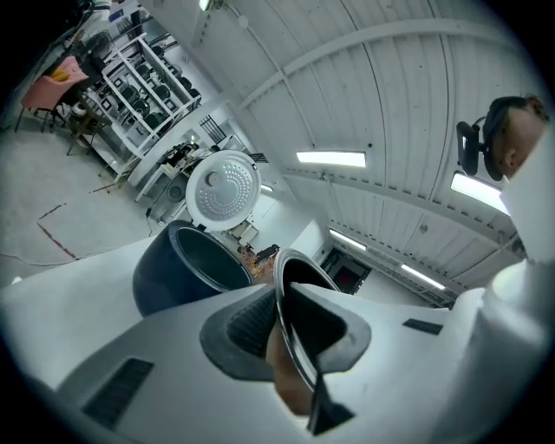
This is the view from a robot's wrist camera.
The camera's distance to the point at column 192, row 268 comes out to 0.18 m.
The actual distance between the point at column 266, row 246 and the point at column 306, row 105 is close to 3.57 m.
The range from the camera to the point at column 251, row 117 is 2.51 m.
